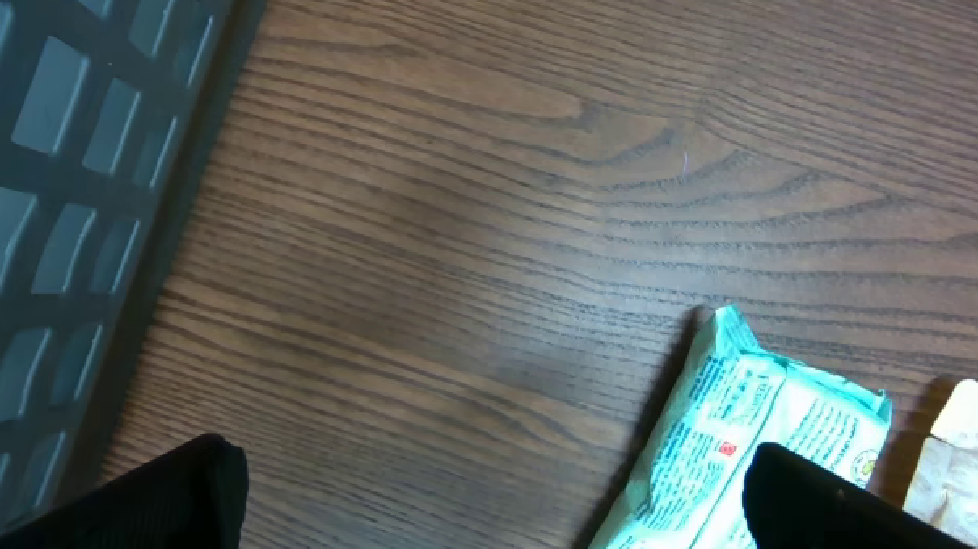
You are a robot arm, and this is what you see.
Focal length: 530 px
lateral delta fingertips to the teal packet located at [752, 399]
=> It's 9.2 cm right.
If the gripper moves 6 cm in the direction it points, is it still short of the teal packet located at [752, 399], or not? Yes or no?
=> yes
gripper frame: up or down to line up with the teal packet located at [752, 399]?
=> It's down.
